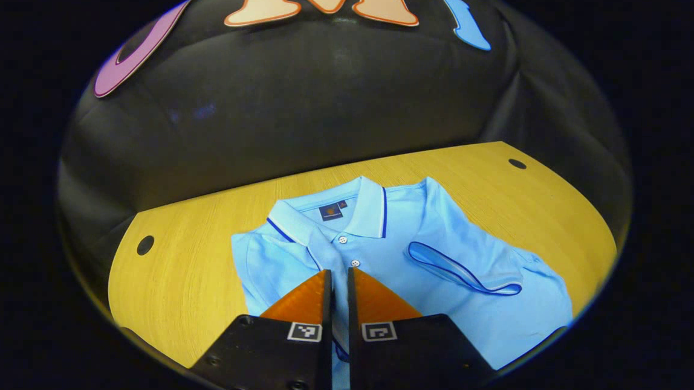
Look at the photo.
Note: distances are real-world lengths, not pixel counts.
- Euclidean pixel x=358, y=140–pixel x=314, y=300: 30.4 centimeters.
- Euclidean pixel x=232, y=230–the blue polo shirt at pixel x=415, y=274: 23.1 centimeters.
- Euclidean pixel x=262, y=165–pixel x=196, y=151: 12.5 centimeters.
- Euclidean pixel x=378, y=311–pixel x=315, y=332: 3.8 centimeters.
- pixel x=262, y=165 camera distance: 30.7 centimeters.
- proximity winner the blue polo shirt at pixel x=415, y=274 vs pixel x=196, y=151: The blue polo shirt at pixel x=415, y=274.
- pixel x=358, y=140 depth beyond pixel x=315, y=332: 27.6 centimeters.
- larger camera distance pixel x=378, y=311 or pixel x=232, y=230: Pixel x=232, y=230.
